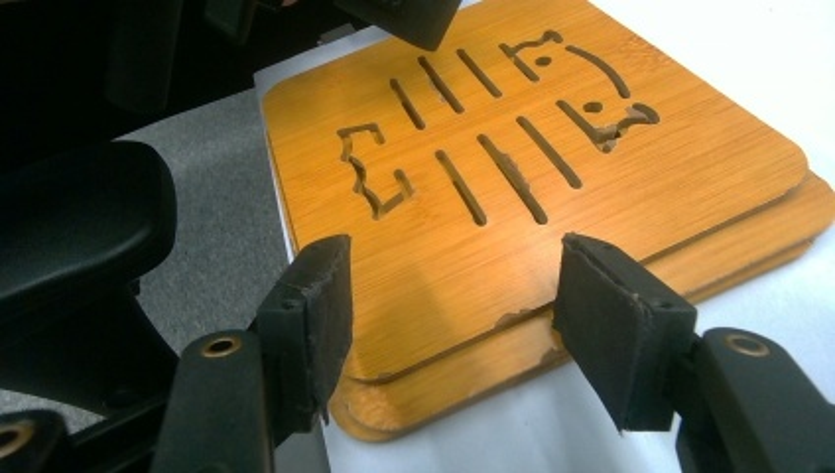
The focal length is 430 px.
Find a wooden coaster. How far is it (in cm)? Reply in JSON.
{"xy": [509, 140], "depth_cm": 14.0}
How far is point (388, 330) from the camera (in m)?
0.110
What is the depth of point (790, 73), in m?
0.147
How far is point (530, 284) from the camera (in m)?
0.110
